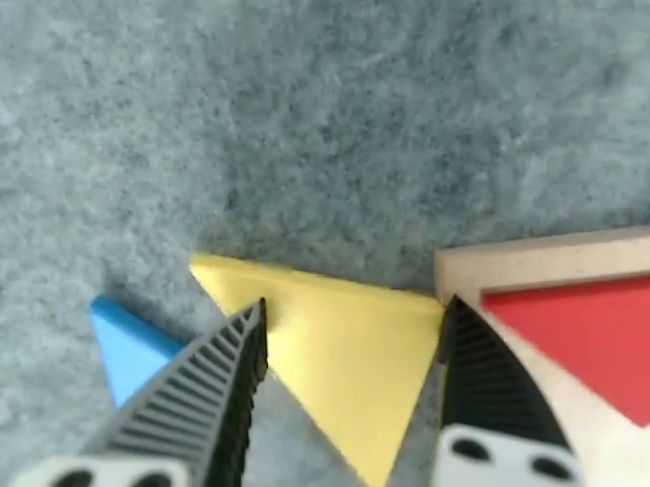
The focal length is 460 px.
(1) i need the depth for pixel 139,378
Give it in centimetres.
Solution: Estimated at 13.7 cm.
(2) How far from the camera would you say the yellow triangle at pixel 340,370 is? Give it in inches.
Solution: Estimated at 5.3 in.
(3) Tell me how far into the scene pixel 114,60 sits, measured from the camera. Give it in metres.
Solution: 0.116 m.
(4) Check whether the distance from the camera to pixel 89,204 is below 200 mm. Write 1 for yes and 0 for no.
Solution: 1
